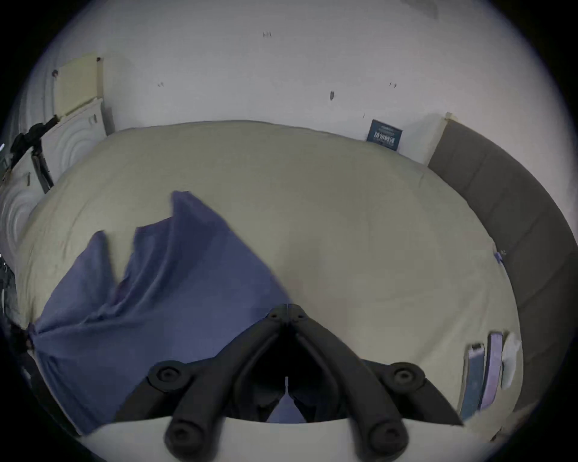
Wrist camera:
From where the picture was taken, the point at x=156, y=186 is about 10.9 in away.
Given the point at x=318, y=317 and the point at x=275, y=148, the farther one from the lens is the point at x=275, y=148.
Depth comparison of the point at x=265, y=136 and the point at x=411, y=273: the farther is the point at x=265, y=136.
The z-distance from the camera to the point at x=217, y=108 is 26.6 in.
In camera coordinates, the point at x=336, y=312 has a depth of 6.6 in.
